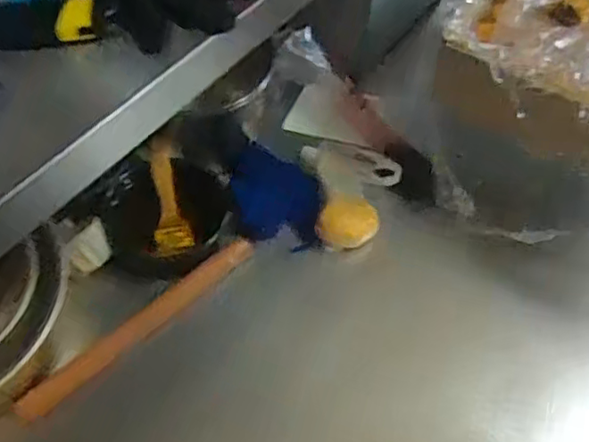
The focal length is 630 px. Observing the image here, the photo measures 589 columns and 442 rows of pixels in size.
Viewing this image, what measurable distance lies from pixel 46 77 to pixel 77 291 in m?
0.307

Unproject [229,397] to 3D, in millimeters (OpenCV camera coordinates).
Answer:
(-107, 293, 1041)

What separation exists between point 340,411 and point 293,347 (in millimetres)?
134

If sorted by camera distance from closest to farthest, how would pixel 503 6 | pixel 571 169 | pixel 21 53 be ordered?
pixel 21 53
pixel 571 169
pixel 503 6

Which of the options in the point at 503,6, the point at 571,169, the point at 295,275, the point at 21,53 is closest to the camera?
the point at 21,53

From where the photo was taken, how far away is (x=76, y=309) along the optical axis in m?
0.705

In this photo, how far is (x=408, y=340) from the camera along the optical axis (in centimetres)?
99.5

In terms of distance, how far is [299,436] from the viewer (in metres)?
1.046

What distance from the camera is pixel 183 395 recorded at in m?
1.031

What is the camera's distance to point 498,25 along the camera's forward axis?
74.9 centimetres

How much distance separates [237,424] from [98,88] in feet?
2.348

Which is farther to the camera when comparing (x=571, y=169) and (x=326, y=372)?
(x=326, y=372)

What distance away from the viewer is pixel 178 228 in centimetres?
71.3

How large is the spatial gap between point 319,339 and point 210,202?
1.253 feet

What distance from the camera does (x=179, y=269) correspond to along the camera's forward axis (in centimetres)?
71.7

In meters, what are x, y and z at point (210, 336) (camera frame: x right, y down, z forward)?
(-0.135, 0.185, 1.009)

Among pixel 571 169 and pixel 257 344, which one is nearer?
pixel 571 169

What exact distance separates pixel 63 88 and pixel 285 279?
0.559m

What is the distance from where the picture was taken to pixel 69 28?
1.473ft

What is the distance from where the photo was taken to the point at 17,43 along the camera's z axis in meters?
0.450

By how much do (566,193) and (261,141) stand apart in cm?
36.4

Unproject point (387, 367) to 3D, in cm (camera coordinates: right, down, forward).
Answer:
(14.9, 23.5, 101.0)
